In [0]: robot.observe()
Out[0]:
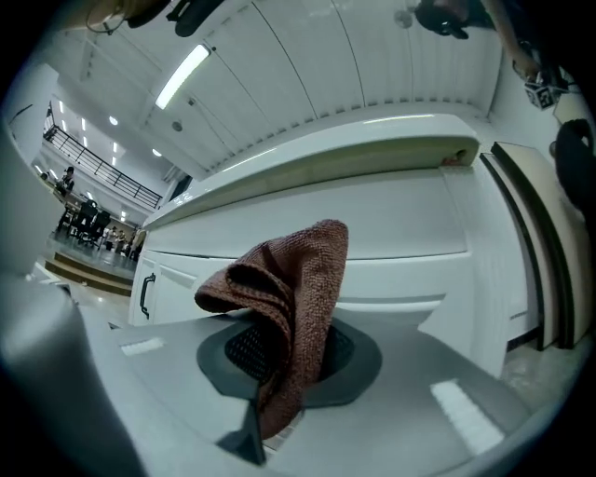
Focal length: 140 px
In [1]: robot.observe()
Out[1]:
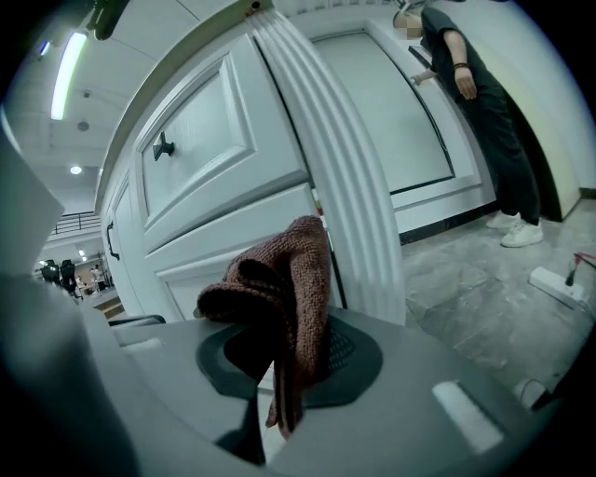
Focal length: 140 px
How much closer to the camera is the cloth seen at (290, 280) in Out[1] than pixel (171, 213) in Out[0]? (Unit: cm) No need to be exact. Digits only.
22

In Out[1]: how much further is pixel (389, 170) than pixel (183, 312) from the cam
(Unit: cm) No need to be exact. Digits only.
87

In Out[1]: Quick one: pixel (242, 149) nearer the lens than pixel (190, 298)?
yes

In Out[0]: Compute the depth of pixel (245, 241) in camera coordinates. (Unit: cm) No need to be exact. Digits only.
18

